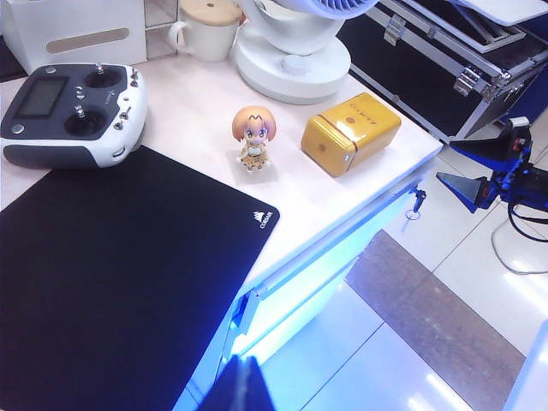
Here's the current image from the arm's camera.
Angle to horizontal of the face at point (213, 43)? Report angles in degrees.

80

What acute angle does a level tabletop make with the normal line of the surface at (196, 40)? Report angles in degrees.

9

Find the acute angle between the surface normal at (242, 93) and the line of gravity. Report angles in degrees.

0

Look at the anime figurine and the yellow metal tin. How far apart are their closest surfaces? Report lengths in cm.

7.5

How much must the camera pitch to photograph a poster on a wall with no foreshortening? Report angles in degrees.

50

